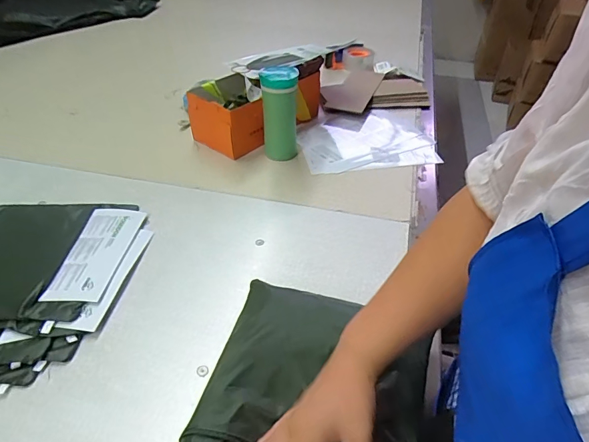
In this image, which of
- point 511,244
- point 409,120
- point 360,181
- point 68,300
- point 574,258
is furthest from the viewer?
point 409,120

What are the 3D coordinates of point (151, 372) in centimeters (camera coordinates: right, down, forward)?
(-18.1, 19.2, 49.5)

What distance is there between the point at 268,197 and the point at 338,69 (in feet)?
2.96

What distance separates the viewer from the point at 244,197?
76.8 centimetres

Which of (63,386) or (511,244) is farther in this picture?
(63,386)

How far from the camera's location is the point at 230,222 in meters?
0.72

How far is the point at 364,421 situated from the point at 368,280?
11.61 inches

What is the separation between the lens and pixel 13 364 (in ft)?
1.60

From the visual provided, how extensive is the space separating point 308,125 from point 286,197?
35.3cm

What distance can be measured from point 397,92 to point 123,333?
1063 millimetres

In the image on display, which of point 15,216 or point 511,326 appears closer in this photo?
point 511,326

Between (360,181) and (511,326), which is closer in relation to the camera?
(511,326)

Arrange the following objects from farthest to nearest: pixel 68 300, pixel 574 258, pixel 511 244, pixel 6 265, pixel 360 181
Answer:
pixel 360 181 > pixel 6 265 > pixel 68 300 > pixel 511 244 > pixel 574 258

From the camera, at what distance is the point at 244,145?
0.91 meters

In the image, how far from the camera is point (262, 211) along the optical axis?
2.438ft

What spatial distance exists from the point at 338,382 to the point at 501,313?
0.613 ft

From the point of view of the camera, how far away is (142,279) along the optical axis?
0.61 meters

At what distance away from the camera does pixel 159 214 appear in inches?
28.38

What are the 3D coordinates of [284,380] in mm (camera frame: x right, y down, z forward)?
(-11, 175, 430)

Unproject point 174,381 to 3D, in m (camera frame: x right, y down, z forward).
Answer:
(-0.150, 0.200, 0.488)

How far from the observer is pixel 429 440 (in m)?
0.41

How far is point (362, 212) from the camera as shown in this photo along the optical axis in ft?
2.49

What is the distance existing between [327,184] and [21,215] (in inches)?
22.56
